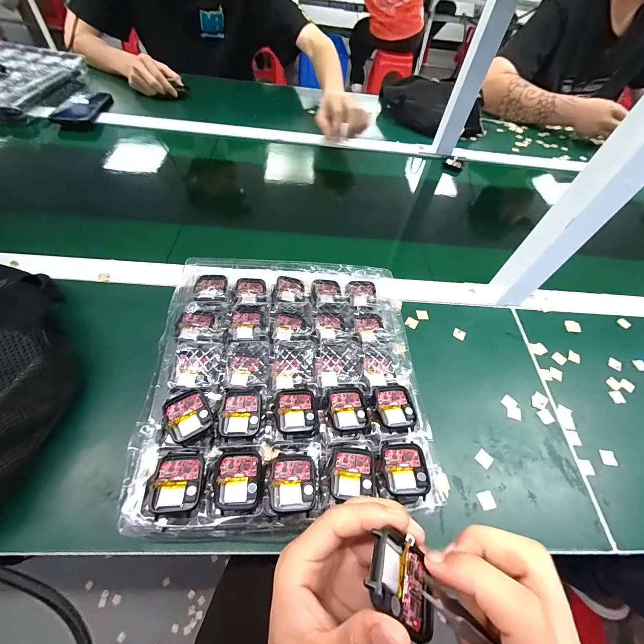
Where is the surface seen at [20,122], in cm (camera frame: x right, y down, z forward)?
(-64.5, -42.7, 64.6)

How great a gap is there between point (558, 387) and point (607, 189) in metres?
0.237

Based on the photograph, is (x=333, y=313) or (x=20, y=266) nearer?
(x=333, y=313)

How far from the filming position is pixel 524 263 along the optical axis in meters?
0.404

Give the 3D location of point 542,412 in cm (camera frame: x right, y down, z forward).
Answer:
(27.0, 11.1, 37.0)

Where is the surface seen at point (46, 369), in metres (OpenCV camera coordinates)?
(-0.271, 0.047, 0.297)

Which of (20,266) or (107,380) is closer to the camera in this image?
(107,380)

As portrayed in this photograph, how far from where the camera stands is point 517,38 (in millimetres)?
835

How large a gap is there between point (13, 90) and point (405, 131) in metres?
0.874

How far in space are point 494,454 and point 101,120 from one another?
96.7 cm

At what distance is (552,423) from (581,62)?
1142mm

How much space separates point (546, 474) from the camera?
1.086 feet

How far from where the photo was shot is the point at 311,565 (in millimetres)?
178

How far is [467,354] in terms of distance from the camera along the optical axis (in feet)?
1.338

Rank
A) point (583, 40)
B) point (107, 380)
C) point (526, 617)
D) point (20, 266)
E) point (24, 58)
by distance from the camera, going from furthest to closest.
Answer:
point (583, 40)
point (24, 58)
point (20, 266)
point (107, 380)
point (526, 617)

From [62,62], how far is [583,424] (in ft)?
4.207

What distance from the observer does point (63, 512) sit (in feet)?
0.904

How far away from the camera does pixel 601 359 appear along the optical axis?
42.3 cm

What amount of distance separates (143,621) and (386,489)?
88.9cm

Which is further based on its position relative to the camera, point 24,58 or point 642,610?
point 24,58

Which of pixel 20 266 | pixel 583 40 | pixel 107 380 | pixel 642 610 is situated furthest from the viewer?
pixel 583 40

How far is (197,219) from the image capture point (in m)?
1.089

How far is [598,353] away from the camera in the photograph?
0.427 meters
